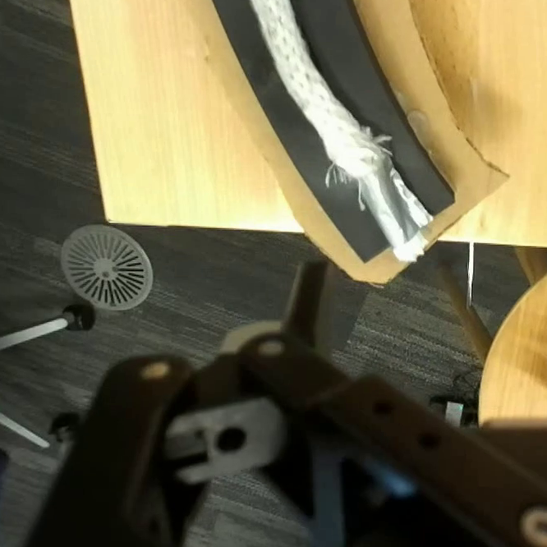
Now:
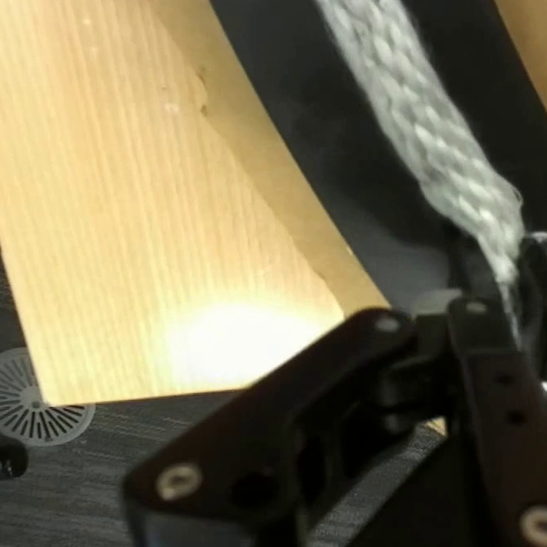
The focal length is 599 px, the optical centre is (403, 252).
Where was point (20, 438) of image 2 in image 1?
[90, 299]
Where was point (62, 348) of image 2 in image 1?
[118, 187]
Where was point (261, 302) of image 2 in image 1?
[233, 176]
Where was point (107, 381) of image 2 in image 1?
[142, 211]
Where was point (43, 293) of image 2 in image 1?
[111, 152]
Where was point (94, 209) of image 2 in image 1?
[143, 106]
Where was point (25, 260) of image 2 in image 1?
[103, 131]
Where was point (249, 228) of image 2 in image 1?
[229, 130]
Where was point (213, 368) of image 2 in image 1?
[203, 213]
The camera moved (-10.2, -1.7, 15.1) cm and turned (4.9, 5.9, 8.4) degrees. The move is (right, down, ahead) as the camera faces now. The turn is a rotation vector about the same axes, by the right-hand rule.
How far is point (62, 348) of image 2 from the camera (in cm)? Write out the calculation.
Same point in image 1: (118, 187)
Lens distortion: small
With the camera's turn undone = (118, 187) rotated by (-4.9, -5.9, -8.4) degrees = (36, 285)
Shift in y = 285 - 348 = -63 px
Pixels from centre = 285 - 252 = 33 px
Depth = (focal length · move down - pixels from centre · move ahead) / shift = (599 · (-1.7) - 33 · 15.1) / (-63) = (-1018.3 - 498.3) / (-63) = -1516.6 / (-63) = 24.1 cm
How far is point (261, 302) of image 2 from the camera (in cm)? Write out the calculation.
Same point in image 1: (233, 176)
Lens distortion: small
With the camera's turn undone = (233, 176) rotated by (-4.9, -5.9, -8.4) degrees = (159, 257)
Shift in x = 159 - 261 = -102 px
Pixels from centre = 159 - 403 = -244 px
Depth = (focal length · move right - pixels from centre · move ahead) / shift = (599 · (-10.2) - (-244) · 15.1) / (-102) = (-6109.8 - (-3684.4)) / (-102) = -2425.4 / (-102) = 23.8 cm
